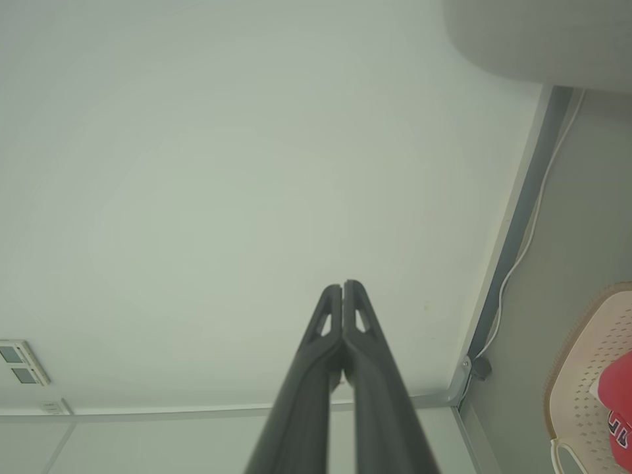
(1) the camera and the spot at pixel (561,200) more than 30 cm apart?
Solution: Yes
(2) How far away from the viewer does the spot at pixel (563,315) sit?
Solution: Approximately 63.6 cm.
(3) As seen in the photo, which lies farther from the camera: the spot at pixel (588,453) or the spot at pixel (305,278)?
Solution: That would be the spot at pixel (305,278).
